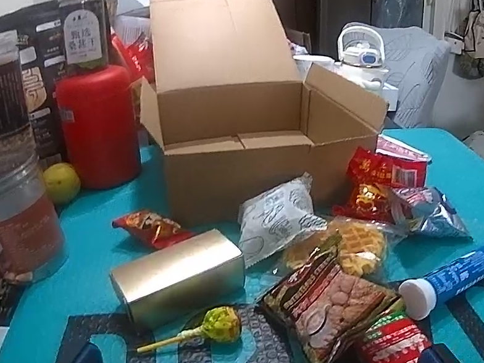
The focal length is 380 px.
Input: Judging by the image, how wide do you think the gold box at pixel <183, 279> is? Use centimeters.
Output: 5.5 cm
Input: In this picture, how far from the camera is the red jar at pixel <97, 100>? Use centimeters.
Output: 40.9 cm
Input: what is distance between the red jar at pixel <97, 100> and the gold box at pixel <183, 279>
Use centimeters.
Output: 27.1 cm
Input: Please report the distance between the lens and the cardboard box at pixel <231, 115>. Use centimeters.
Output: 57.5 cm
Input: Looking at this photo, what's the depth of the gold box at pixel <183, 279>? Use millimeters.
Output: 278 mm
